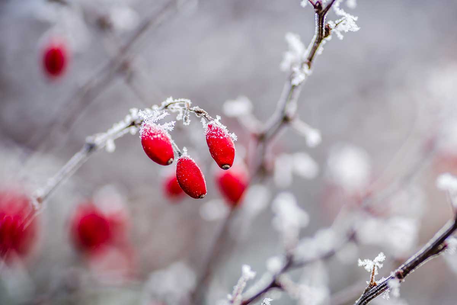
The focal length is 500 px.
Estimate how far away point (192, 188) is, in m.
0.101
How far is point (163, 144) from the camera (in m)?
0.098
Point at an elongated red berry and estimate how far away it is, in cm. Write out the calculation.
Location: (220, 145)
Edge pixels: (211, 121), (228, 168)
Size in pixels = √((228 − 211)² + (168 − 121)²) = 50 px
Physical size ≈ 1.0 cm
Distance from the camera = focal length × physical size / size in pixels = 500 × 1.0 / 50 = 10.0 cm
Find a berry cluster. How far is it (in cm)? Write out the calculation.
Location: (189, 166)
Edge pixels: (139, 136), (246, 183)
Size in pixels = √((246 − 139)² + (183 − 136)²) = 117 px
Physical size ≈ 2.4 cm
Distance from the camera = focal length × physical size / size in pixels = 500 × 2.4 / 117 = 10.3 cm
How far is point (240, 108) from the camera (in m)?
0.133
